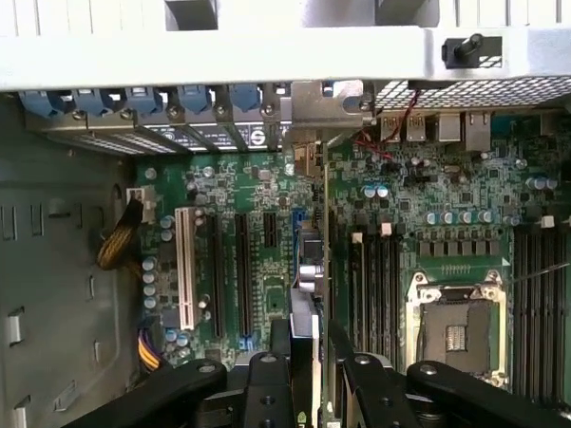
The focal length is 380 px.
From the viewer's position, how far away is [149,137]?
0.189 metres

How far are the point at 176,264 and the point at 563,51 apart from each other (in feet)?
0.793

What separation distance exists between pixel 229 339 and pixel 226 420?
0.184 m

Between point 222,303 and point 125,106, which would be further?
point 222,303

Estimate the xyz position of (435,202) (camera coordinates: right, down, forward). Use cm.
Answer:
(10.9, -0.8, 27.4)

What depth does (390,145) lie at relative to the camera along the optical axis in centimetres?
26.9

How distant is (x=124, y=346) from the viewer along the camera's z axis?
25.1 centimetres

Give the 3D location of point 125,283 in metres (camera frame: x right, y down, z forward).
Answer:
(-0.111, 0.048, 0.256)

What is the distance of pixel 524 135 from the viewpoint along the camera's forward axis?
27.5 centimetres

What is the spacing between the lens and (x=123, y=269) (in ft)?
0.833

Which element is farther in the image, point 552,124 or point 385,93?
point 552,124

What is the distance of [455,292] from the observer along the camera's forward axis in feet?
0.907

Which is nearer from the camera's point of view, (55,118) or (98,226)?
(55,118)

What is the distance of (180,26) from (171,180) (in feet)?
0.375

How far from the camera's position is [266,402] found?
0.085 meters

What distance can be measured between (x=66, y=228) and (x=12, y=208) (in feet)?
0.134

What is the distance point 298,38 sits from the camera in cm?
11.7

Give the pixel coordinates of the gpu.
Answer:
(308, 269)
